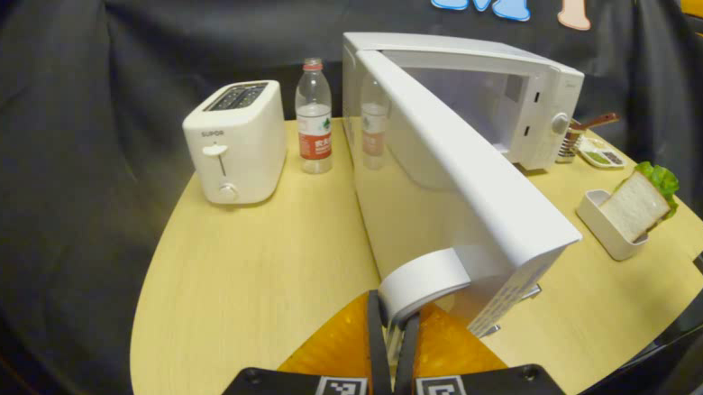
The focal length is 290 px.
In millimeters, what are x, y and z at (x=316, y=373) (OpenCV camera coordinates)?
(-14, 69, 82)

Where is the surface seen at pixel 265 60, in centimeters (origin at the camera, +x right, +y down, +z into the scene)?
(-23.0, -38.1, 63.1)

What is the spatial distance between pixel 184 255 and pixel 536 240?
0.435 metres

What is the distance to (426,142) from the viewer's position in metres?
0.153

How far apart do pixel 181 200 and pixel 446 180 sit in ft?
1.631

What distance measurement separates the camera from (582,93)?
2.551 feet

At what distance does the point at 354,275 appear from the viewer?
368 millimetres

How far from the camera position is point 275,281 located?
354 mm

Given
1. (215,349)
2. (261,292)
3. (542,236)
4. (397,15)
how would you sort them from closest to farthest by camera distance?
1. (542,236)
2. (215,349)
3. (261,292)
4. (397,15)

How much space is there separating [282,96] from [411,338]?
73.4 centimetres

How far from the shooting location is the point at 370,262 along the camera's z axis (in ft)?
1.266

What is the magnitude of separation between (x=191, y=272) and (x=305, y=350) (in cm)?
33.2

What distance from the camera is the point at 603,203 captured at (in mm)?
413

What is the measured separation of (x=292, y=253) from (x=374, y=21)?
2.144ft

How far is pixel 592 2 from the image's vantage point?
1.737 feet

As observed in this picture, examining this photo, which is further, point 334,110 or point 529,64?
point 334,110

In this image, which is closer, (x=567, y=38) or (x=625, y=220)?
(x=625, y=220)

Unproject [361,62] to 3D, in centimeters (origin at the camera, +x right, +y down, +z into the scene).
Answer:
(0.9, -18.9, 32.3)

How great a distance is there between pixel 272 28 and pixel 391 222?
2.079 feet

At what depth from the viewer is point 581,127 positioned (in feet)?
1.704

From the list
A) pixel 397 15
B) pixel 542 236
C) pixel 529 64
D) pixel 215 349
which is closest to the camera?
pixel 542 236

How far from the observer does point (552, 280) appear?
12.93 inches

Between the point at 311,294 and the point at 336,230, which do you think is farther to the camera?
the point at 336,230
